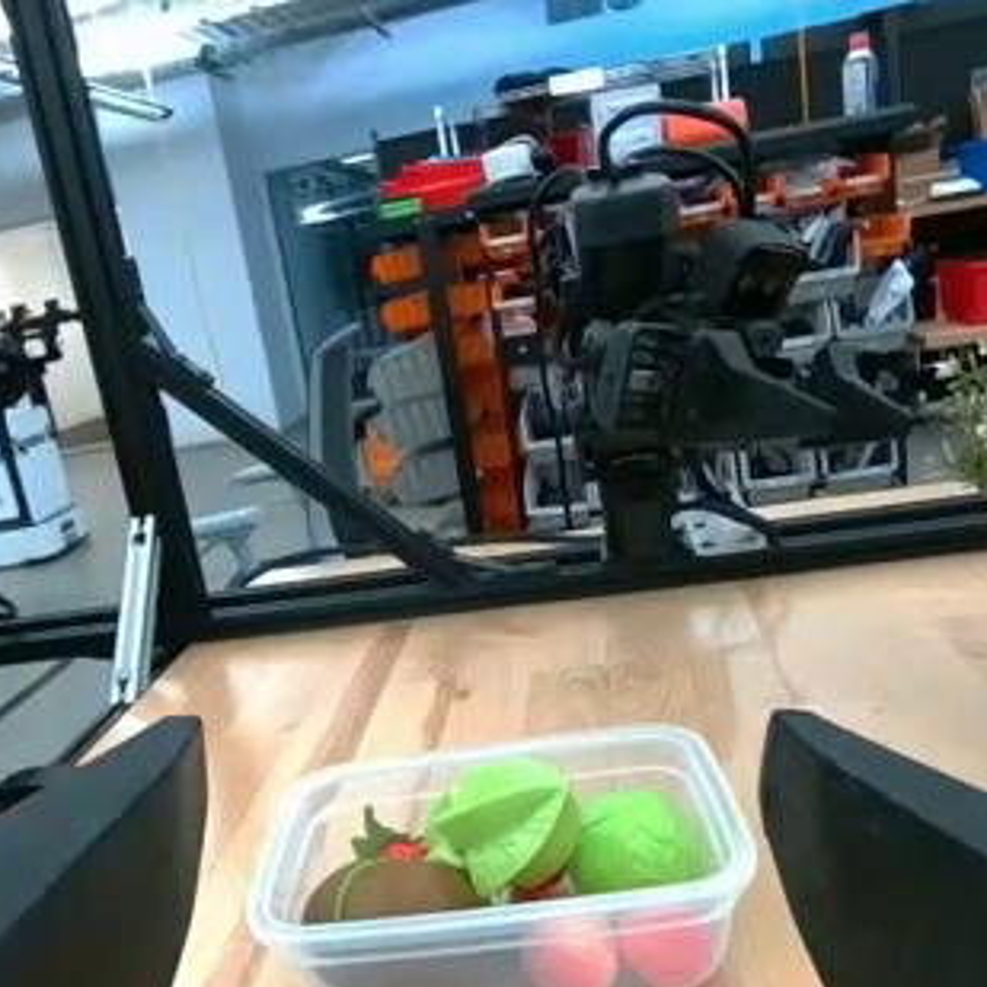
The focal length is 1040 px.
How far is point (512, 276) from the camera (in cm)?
244.6
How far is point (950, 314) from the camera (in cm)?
227.5
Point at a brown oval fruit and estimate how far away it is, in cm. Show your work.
Pixel: (381, 889)
Edges: (312, 894), (464, 880)
Apparent span = √((464 - 312)² + (894 - 880)²) = 153 px
Physical span ≈ 5.4 cm
Distance from the camera = focal length · physical span / apparent span = 1040 · 5.4 / 153 = 36.7 cm
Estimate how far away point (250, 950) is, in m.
0.42
